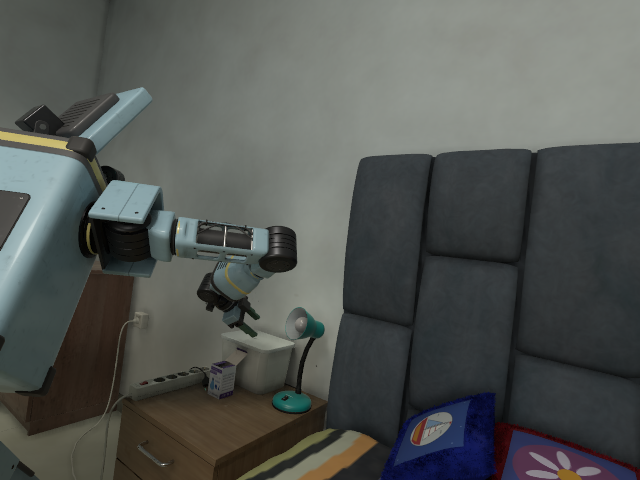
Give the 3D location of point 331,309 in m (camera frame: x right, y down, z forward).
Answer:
(0.043, 0.259, 1.344)

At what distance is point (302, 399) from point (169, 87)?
73.29 inches

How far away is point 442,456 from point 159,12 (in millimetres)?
2689

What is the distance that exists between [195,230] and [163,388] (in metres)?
0.70

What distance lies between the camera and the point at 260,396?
1.29m

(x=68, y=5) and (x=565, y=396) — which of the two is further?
(x=68, y=5)

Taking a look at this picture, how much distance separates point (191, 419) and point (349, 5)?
1.57m

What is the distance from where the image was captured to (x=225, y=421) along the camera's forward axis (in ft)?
3.55

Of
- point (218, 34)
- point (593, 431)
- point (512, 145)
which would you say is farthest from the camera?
point (218, 34)

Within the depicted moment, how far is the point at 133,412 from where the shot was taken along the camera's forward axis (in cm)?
111.6

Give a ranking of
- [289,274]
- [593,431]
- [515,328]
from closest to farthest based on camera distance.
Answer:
[593,431] < [515,328] < [289,274]

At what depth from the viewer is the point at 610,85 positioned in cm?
92.7

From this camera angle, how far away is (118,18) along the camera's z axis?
2.55 m

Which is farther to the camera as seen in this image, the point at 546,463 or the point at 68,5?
the point at 68,5

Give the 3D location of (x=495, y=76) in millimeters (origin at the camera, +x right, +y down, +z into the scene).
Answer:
(529, -492, 1088)

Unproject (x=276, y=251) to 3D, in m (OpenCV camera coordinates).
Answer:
(-0.104, 0.027, 0.859)

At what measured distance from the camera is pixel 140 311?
2069mm

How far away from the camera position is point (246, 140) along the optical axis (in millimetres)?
1688

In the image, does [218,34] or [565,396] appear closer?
[565,396]

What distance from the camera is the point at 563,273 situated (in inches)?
33.79

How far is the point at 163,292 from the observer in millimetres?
1957

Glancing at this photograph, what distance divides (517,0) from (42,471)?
248.5 centimetres

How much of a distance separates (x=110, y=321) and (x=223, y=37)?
1.65 meters
